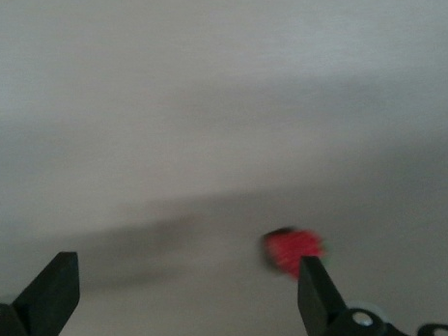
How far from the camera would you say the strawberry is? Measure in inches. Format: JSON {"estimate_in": 9.1}
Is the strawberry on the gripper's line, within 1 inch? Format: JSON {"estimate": false}
